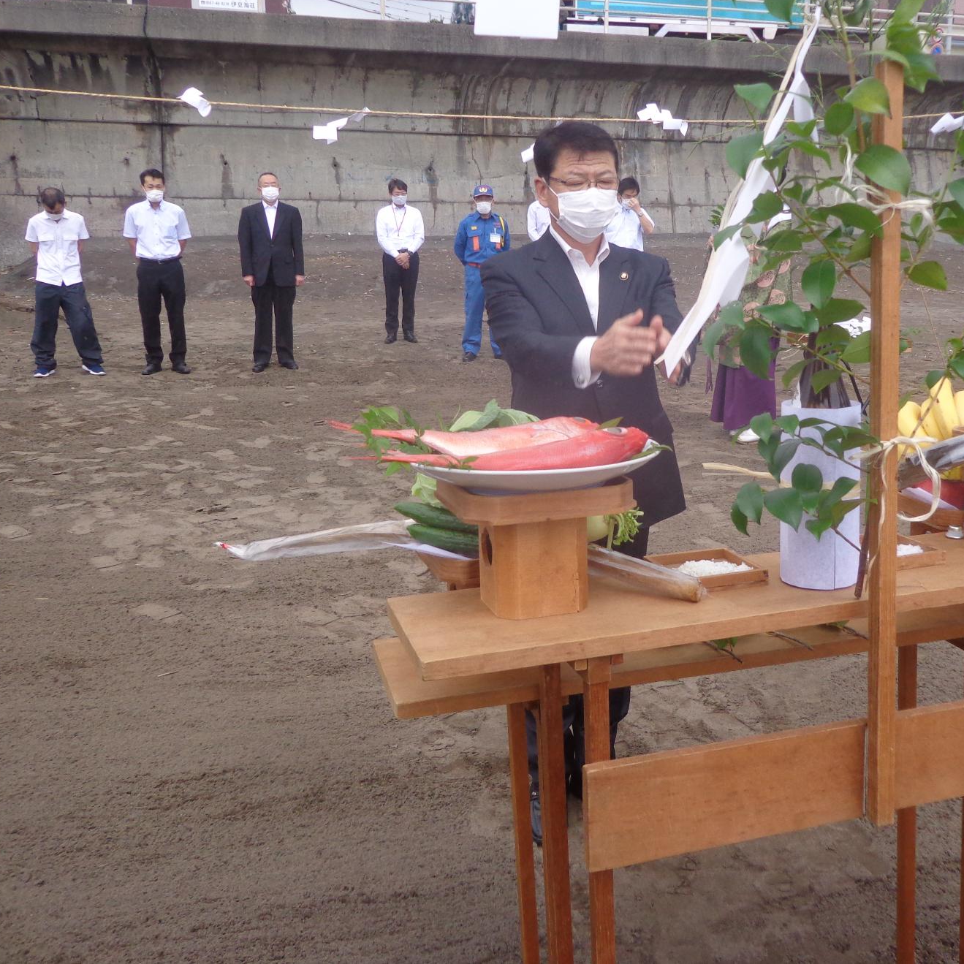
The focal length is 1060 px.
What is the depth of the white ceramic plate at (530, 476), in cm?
171.5
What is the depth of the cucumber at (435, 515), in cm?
195.0
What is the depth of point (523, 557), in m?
1.748
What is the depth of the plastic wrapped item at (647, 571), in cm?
189.7
